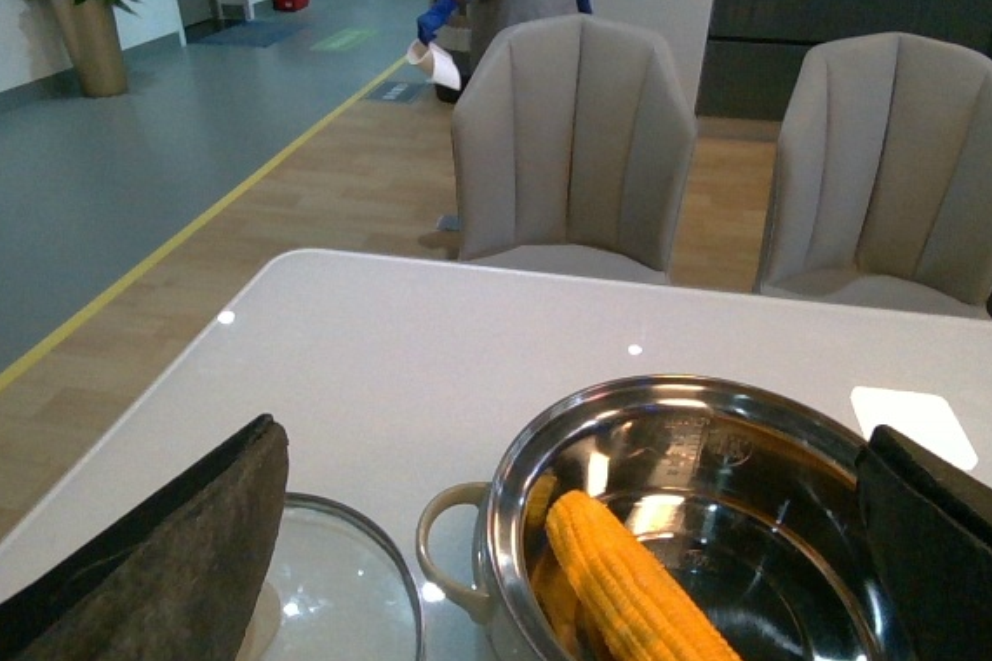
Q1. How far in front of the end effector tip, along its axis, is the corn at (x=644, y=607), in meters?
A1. 0.136 meters.

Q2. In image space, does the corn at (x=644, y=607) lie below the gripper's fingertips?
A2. Yes.

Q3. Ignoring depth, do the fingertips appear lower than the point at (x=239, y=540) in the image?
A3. No.

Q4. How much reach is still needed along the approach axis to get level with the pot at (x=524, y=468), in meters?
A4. 0.211 meters.

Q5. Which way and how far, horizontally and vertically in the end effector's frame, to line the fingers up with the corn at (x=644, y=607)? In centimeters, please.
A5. Right 5.9 centimeters, then down 22.8 centimeters.

